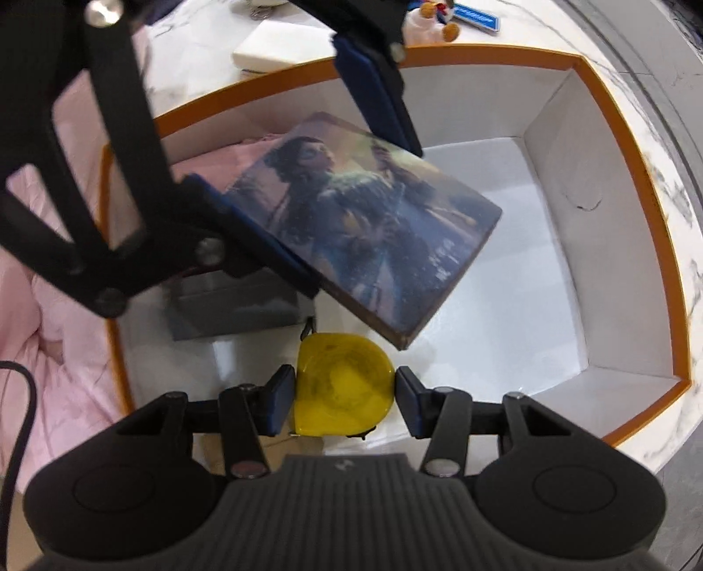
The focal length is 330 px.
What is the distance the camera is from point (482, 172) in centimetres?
25.1

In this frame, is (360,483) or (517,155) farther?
(517,155)

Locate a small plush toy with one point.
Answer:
[433,25]

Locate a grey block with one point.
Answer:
(232, 307)

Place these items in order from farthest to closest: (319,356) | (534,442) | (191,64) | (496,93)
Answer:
(191,64) > (496,93) > (319,356) > (534,442)

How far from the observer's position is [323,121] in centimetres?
13.9

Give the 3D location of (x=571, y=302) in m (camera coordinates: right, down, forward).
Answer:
(0.189, 0.013, 0.234)

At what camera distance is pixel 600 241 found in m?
0.193

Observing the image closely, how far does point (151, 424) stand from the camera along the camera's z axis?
0.072 metres

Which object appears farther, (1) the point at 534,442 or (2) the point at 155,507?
(1) the point at 534,442

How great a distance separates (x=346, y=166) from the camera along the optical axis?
126mm

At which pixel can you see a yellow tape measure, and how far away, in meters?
[343,384], 0.126 meters

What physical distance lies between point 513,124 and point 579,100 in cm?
7.2

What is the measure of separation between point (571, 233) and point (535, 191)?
0.049 metres

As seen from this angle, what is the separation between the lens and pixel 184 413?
77 mm

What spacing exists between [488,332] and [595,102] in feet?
0.647

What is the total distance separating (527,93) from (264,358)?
29.0 centimetres

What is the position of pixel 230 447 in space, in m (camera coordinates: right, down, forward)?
(-0.027, 0.036, 0.063)

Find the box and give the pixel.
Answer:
(616, 127)

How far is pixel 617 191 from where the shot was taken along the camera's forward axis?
164mm

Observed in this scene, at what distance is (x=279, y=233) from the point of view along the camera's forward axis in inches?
4.52
